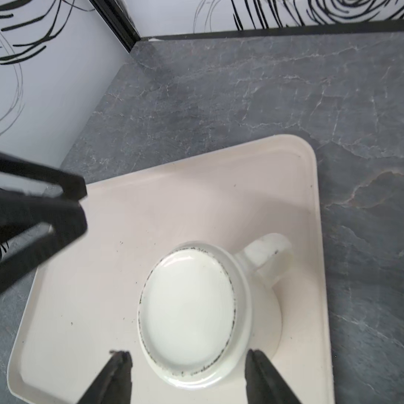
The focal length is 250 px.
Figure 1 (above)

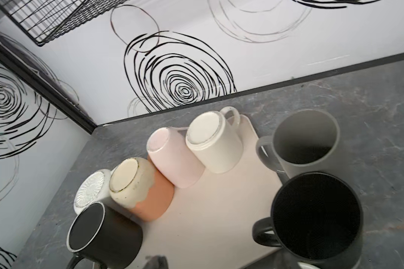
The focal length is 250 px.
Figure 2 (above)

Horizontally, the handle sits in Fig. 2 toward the left.
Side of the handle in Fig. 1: right.
